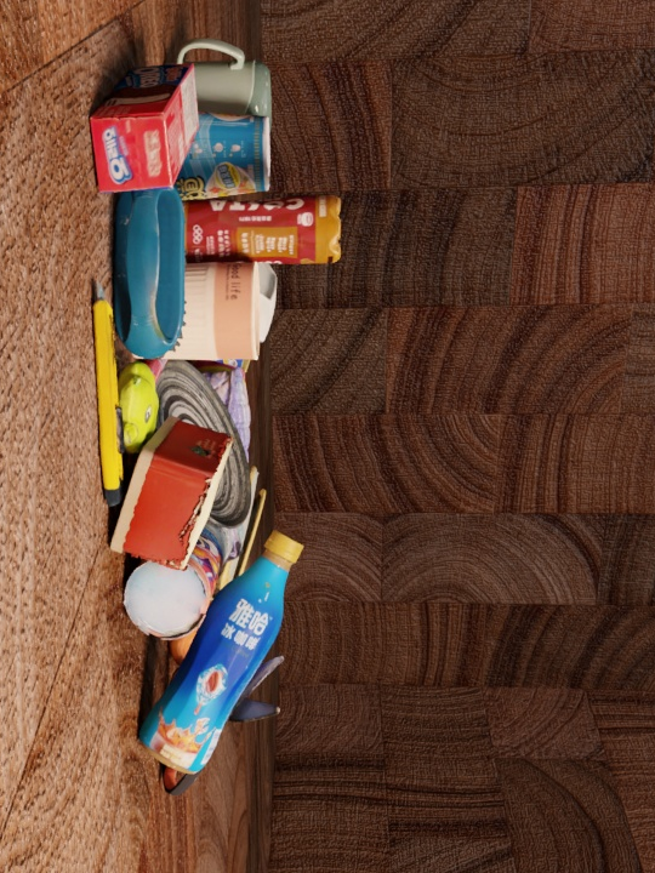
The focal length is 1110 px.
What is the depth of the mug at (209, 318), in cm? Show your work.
Edges: (135, 356), (258, 356)
Real size across the view ≈ 10.5 cm
Apparent size = 258 - 135 = 123 px
Depth = focal length × real size / apparent size = 1110 × 10.5 / 123 = 94.8 cm
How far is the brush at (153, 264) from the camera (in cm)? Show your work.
Edges: (149, 189), (149, 359)
Real size across the view ≈ 13.0 cm
Apparent size = 359 - 189 = 170 px
Depth = focal length × real size / apparent size = 1110 × 13.0 / 170 = 84.9 cm
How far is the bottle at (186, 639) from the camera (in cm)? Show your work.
Edges: (167, 648), (206, 612)
Real size across the view ≈ 5.7 cm
Apparent size = √((206 - 167)² + (648 - 612)²) = 53 px
Depth = focal length × real size / apparent size = 1110 × 5.7 / 53 = 119.4 cm
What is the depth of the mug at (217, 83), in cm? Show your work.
Edges: (177, 63), (262, 63)
Real size across the view ≈ 8.7 cm
Apparent size = 262 - 177 = 85 px
Depth = focal length × real size / apparent size = 1110 × 8.7 / 85 = 113.6 cm
